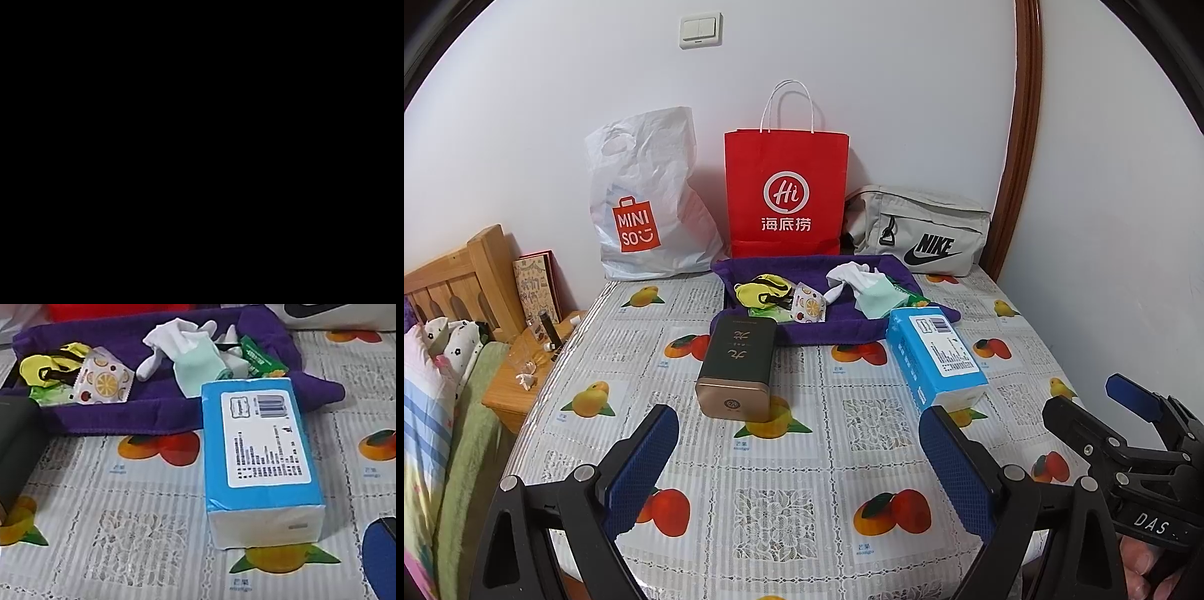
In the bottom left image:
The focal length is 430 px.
Taking depth into account, the purple towel near (102, 413) and the fruit-print pouch near (102, 378) are 5.6 centimeters apart.
Measured from the camera, the farther of the blue tissue pack near (260, 452) and the fruit-print pouch near (102, 378) is the fruit-print pouch.
From the lens, the mint cloth near (201, 364) is about 45.5 centimeters away.
To fit around the blue tissue pack near (260, 452), the fingers should spread 8.7 centimeters.
